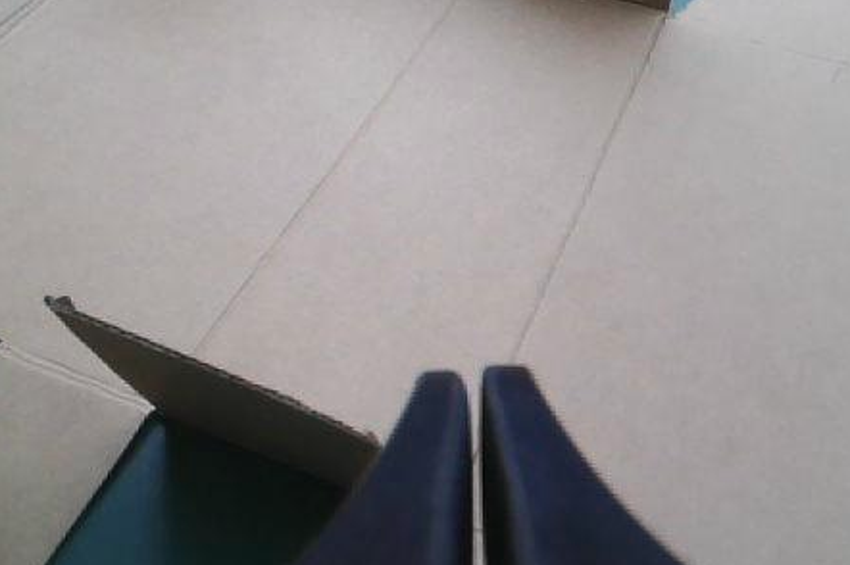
**Which direction, left or right, aligns the end effector with the box seen at 435,158?
1: left 2: right**
1: left

**How far should the end effector advance along its axis to be level with the box seen at 435,158?
1: 565 mm 2: 266 mm 3: 1199 mm 4: 2543 mm**
2: 266 mm

